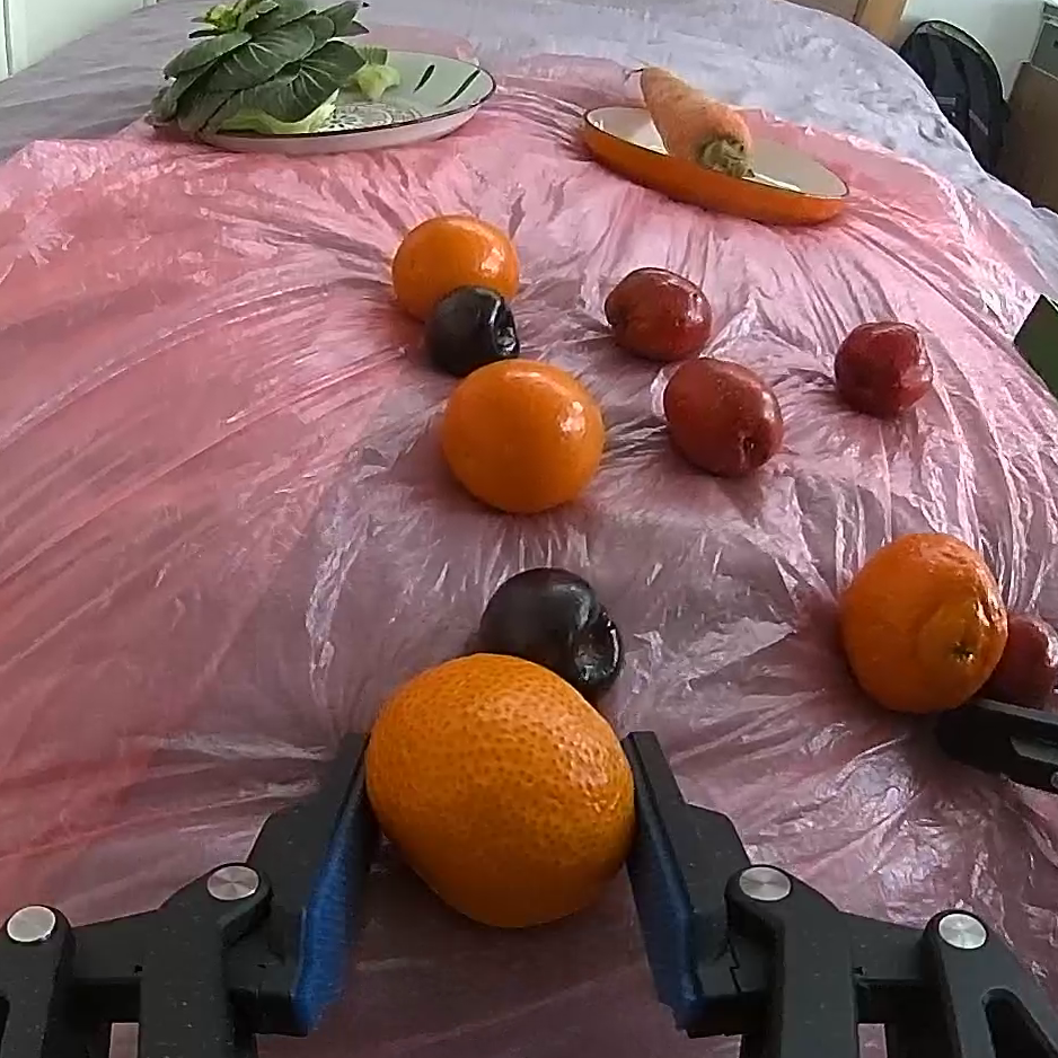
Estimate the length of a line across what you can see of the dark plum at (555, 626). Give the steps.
Physical size ~ 2.8 cm
Opposite edges: (489, 599), (621, 654)
Size in the image = sqrt((621 - 489)**2 + (654 - 599)**2) = 143 px
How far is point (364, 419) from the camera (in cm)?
16.5
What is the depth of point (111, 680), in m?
0.114
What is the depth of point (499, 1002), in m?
0.092
